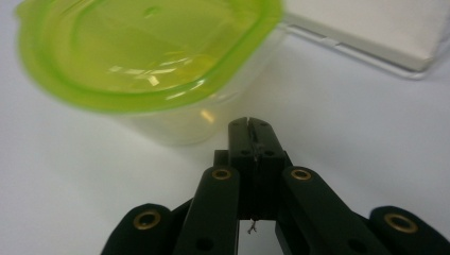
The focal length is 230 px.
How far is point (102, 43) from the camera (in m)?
0.177
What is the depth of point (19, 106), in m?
0.154
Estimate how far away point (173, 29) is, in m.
0.178
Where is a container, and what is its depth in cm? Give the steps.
Pixel: (154, 62)
Opposite edges: (29, 71), (257, 71)
Size in the image = 257 − 29 = 228 px
Actual size ≈ 16.7 cm
Depth = focal length × actual size / size in the image = 230 × 16.7 / 228 = 16.8 cm
